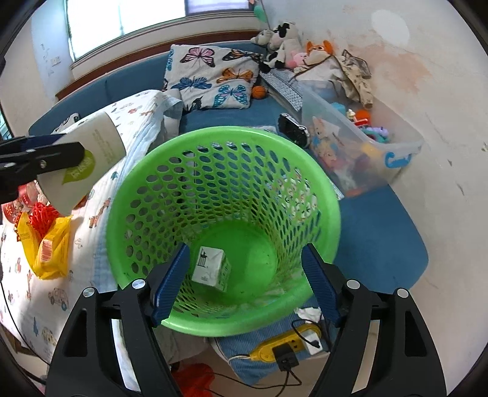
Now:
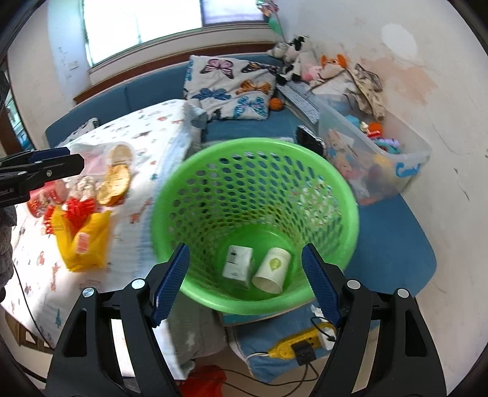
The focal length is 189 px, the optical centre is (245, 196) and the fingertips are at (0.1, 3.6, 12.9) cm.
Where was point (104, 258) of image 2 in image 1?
[65, 266]
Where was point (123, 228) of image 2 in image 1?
[82, 233]
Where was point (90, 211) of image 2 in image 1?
[55, 215]
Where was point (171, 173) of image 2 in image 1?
[131, 170]
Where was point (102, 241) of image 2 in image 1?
[63, 248]
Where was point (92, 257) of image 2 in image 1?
[55, 266]
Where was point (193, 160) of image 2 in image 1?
[154, 154]
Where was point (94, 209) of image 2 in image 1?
[59, 213]
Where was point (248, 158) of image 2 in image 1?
[215, 150]
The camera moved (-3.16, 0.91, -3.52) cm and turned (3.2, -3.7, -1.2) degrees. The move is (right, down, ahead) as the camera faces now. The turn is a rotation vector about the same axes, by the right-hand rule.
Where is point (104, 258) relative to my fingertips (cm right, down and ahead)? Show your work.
Match in image 1: (65, 266)
Lens distortion: too large to triangulate
Depth by eye ≈ 18.4 cm
Right of the camera ≈ -18.4 cm
Down from the camera ≈ 8.0 cm
From the fingertips = (right, down, depth) − fingertips = (-18.4, 8.0, 18.4) − (0.1, 3.6, 12.9) = (-18.5, 4.4, 5.5) cm
Between the fingers? no
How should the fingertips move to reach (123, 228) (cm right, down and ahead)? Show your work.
Match in image 1: (82, 233)
Lens distortion: too large to triangulate
Depth by eye ≈ 22.0 cm
Right of the camera ≈ -17.1 cm
Down from the camera ≈ 4.4 cm
From the fingertips = (right, down, depth) − fingertips = (-17.1, 4.4, 22.0) − (0.1, 3.6, 12.9) = (-17.2, 0.8, 9.1) cm
Between the fingers? no
